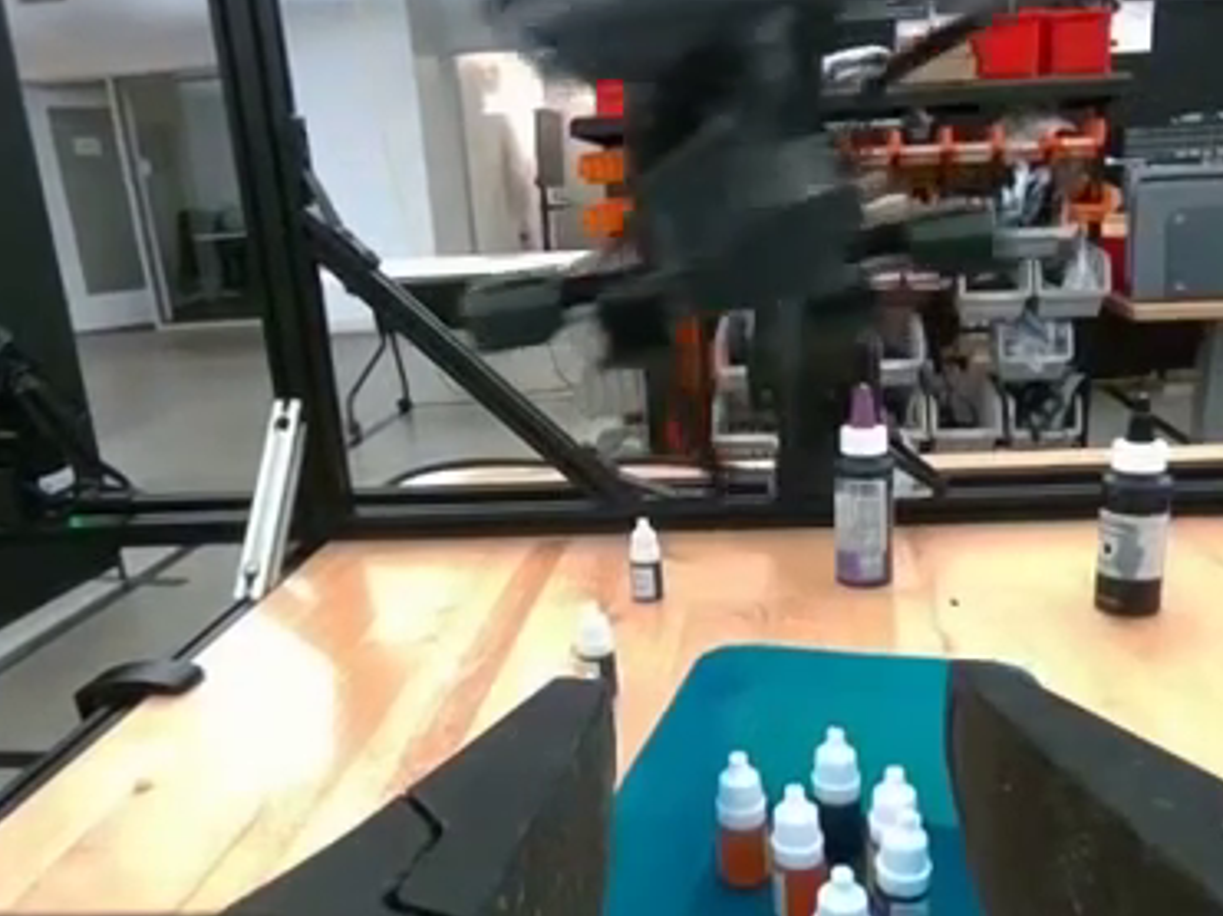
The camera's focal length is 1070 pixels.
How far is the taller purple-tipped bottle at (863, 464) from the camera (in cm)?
68.7
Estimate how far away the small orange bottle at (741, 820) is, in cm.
39.6
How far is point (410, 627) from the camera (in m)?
0.661
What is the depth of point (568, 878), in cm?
7.9
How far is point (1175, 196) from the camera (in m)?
2.418
